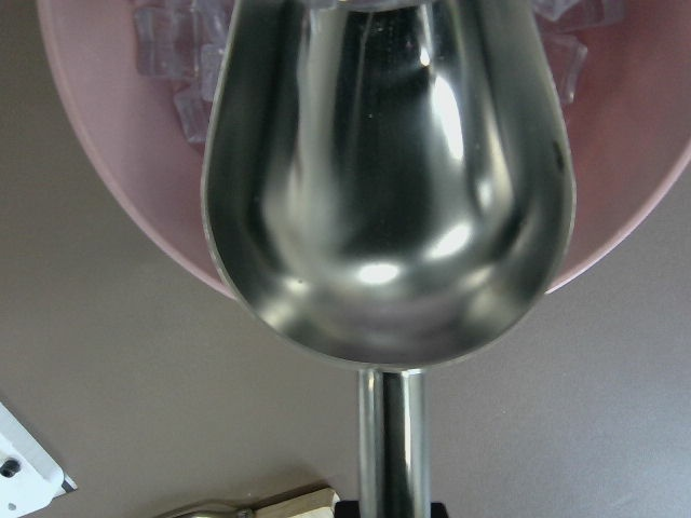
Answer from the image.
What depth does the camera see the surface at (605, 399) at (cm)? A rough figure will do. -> 30 centimeters.
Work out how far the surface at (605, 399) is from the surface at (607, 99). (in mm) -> 196 millimeters.
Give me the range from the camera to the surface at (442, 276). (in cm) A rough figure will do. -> 14 centimeters.
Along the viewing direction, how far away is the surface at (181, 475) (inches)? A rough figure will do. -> 14 inches.
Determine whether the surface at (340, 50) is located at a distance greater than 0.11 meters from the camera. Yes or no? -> Yes.
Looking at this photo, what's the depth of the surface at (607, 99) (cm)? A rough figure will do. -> 18 centimeters.
